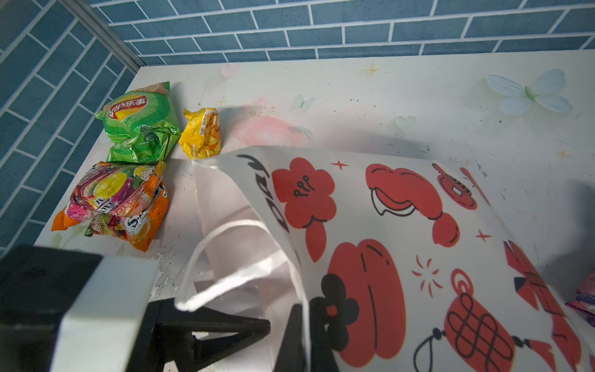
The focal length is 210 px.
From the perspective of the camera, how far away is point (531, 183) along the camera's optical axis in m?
0.29

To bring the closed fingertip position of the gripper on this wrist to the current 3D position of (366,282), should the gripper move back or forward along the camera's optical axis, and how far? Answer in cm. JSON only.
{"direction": "forward", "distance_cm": 2.0}

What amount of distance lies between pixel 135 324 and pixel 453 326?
5.66 inches

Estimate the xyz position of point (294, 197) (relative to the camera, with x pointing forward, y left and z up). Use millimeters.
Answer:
(131, 5, -2)

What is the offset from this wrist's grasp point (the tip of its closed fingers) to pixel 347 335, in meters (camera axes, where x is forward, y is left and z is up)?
(0.002, -0.022, -0.010)

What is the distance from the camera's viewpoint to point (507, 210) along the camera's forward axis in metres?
0.28

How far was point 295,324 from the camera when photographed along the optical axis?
8.0 centimetres

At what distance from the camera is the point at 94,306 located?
0.232 ft

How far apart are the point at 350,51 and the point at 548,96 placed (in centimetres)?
33.5

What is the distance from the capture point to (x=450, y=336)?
0.351 feet

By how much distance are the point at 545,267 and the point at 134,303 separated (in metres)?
0.40

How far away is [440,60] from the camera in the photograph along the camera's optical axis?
0.39 m

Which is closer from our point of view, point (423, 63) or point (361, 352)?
point (361, 352)

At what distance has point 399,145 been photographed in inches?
13.58

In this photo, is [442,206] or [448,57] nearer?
[442,206]

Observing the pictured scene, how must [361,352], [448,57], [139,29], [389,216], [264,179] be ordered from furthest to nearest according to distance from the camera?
[139,29]
[448,57]
[389,216]
[264,179]
[361,352]

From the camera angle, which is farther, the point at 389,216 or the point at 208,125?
the point at 208,125

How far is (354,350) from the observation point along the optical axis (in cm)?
9.5

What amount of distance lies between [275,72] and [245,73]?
77mm

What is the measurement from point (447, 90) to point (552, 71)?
0.504 ft

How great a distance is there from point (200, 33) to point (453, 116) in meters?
0.56

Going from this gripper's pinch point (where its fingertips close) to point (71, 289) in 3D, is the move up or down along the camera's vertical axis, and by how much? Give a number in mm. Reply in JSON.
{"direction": "up", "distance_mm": 20}

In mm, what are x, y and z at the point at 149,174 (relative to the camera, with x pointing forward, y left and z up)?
(358, 262, 32)

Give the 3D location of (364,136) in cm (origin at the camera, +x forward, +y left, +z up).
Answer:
(36.4, -10.8, 9.5)

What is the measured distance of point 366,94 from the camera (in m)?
0.40

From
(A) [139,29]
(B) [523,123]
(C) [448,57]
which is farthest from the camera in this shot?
(A) [139,29]

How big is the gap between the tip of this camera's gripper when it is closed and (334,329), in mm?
17
